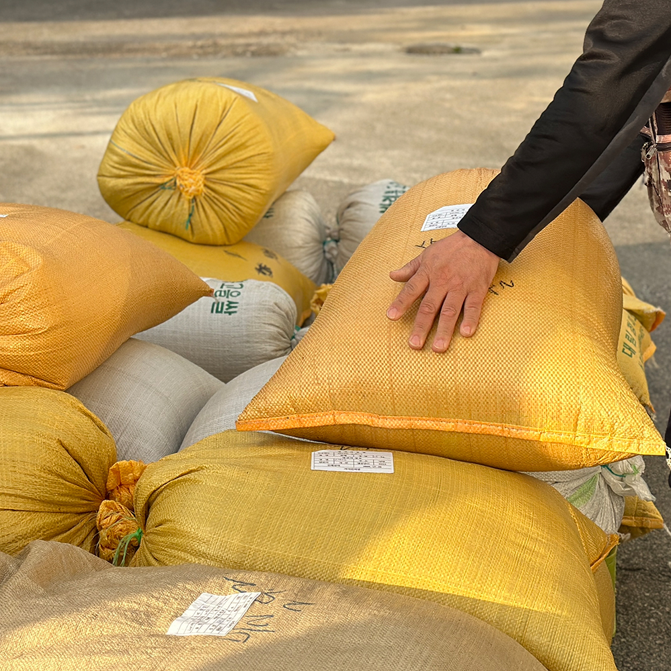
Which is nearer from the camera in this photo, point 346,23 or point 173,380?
point 173,380

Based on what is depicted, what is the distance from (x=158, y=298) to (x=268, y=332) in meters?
0.36

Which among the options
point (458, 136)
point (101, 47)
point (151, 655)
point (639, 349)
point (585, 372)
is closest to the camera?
point (151, 655)

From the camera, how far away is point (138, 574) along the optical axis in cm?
91

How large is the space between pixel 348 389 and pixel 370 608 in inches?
14.7

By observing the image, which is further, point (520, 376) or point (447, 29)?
point (447, 29)

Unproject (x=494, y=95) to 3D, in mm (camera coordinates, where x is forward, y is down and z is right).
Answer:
(5008, -1549, 1028)

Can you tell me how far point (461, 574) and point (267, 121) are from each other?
1.47 meters

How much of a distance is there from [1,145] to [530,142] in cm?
345

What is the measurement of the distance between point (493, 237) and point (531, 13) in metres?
8.04

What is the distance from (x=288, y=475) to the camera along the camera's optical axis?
1082 mm

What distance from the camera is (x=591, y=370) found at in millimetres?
1084

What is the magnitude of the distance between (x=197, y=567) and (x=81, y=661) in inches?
7.8

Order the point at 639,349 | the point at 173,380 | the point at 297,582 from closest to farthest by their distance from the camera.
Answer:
1. the point at 297,582
2. the point at 173,380
3. the point at 639,349

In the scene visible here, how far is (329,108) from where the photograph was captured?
15.2 feet

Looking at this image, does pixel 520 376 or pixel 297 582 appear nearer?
pixel 297 582

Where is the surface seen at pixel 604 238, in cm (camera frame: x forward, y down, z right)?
(142, -18, 49)

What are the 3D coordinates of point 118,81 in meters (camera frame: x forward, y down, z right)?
(5.16, -1.69, -1.44)

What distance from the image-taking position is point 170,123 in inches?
78.9

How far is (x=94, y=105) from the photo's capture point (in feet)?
15.0

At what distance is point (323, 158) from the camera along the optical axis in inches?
152

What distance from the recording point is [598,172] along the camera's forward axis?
109cm

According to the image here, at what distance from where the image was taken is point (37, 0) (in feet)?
27.8
